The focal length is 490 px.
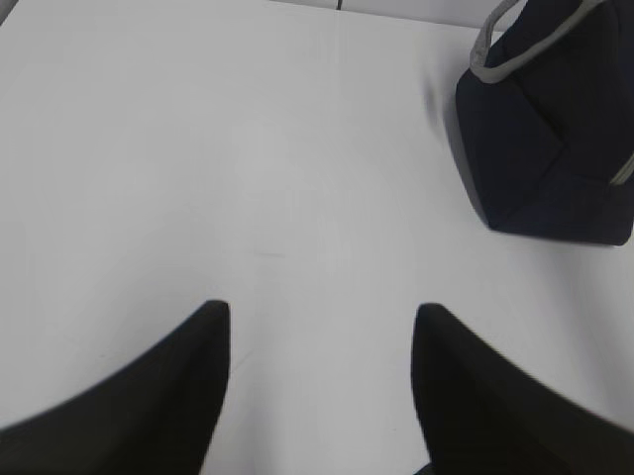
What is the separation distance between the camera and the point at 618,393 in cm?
39.2

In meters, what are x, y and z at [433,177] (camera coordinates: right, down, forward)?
(0.126, -0.048, 0.530)

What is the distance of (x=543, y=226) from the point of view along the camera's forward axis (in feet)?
1.58

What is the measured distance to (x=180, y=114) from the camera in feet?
1.72

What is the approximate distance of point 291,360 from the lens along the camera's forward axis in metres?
0.37

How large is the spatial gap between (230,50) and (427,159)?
28.0 cm

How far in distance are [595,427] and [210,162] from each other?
453 millimetres

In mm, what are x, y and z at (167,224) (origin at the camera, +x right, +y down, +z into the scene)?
(-133, 2, 434)

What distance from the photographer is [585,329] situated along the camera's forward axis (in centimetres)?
42.9

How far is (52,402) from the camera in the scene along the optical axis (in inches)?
13.04

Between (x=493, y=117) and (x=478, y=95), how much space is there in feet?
0.14

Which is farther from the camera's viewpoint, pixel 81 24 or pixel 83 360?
pixel 81 24

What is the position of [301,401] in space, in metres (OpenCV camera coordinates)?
(-0.011, 0.131, 0.356)

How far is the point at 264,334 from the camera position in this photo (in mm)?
384

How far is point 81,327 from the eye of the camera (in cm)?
36.5

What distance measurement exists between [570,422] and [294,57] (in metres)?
0.61

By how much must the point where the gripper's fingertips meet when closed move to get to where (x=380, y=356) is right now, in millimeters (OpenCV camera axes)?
(48, 75, 266)

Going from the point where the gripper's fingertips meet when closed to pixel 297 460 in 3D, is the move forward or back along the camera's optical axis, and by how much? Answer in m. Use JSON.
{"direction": "forward", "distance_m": 0.209}

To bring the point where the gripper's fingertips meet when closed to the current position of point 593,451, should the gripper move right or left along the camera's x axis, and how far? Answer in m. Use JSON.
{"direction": "right", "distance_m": 0.032}

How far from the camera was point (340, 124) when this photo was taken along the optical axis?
22.22 inches

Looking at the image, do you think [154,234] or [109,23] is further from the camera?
[109,23]

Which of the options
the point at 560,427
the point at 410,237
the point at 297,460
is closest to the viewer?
the point at 560,427

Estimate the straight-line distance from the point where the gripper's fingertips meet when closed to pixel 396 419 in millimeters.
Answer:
268

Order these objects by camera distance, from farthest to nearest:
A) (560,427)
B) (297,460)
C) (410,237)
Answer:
(410,237) > (297,460) > (560,427)

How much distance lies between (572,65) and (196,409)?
41.6 centimetres

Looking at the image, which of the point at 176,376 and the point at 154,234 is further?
the point at 154,234

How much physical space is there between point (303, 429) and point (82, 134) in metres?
0.35
